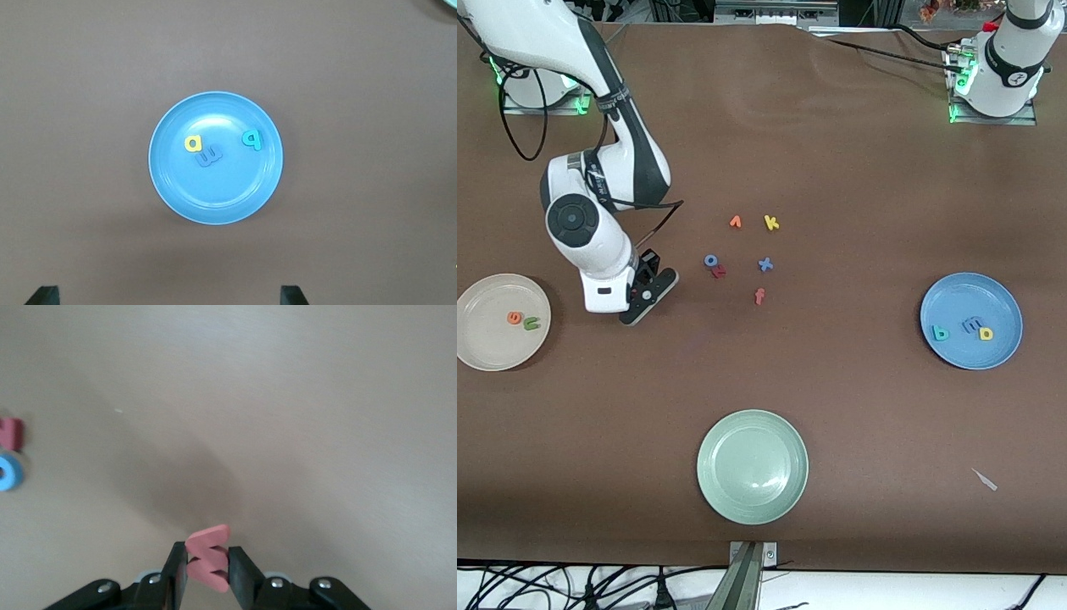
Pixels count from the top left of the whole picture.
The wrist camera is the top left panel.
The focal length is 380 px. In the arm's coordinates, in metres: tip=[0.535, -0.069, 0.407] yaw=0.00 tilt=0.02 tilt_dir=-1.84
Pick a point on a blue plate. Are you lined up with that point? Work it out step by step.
Blue plate: pixel (216, 197)
Going straight down, the gripper lands at: (189, 165)
Offset right in the image ≈ 0.040 m
Offset up in the image ≈ -0.050 m
Image right, in the arm's axes = (cos(yaw), sin(yaw)) = (cos(0.00), sin(0.00)) = (1.000, 0.000)
Image up, in the arm's axes = (-sin(yaw), cos(yaw)) = (0.000, 1.000)
Move = offset right · image right + offset up · image up = 0.040 · (1.000, 0.000) + (-0.050) · (0.000, 1.000) = (0.040, -0.050) m
New position = tip + move = (0.535, -0.069) + (0.040, -0.050) = (0.575, -0.119) m
Distance to move = √(0.040² + (-0.050)²) = 0.064 m
Lined up (within 0.02 m)? 0.064 ≥ 0.02, so no
